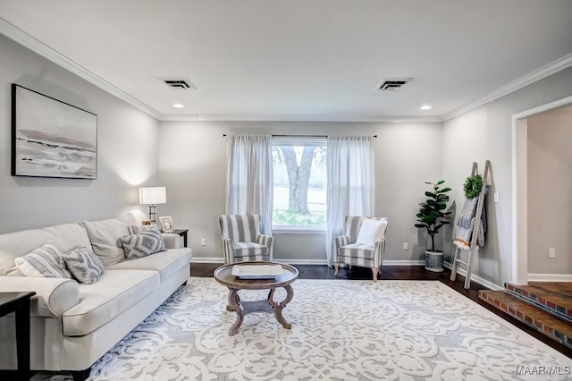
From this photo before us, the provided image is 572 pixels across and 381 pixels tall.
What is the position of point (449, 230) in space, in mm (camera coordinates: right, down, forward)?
(2838, 692, 5004)

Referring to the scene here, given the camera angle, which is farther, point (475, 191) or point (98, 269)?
point (475, 191)

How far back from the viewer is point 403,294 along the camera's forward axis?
3.68 m

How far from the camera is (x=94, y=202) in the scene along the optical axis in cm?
353

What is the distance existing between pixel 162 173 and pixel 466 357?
4995 millimetres

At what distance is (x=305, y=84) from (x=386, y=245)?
322cm

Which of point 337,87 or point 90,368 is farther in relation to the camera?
point 337,87

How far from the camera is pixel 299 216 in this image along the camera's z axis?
5316 mm

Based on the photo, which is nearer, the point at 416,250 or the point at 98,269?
the point at 98,269

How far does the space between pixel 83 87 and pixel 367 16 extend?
316 cm

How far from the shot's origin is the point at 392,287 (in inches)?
156

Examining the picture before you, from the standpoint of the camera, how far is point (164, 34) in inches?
96.6

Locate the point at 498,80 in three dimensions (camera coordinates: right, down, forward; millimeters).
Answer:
(2540, -1310, 3441)

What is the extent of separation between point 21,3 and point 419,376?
3.89m

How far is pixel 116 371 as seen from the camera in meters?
2.08

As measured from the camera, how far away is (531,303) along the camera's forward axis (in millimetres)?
3158

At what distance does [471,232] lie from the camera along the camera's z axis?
13.2ft

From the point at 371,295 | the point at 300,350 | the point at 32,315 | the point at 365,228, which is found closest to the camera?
the point at 32,315

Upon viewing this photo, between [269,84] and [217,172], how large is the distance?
2159mm

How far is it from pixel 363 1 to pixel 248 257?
11.4 ft

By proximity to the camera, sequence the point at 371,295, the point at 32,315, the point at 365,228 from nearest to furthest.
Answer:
the point at 32,315, the point at 371,295, the point at 365,228

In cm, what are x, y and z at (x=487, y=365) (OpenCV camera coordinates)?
(153, 133, 219)

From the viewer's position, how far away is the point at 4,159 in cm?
242
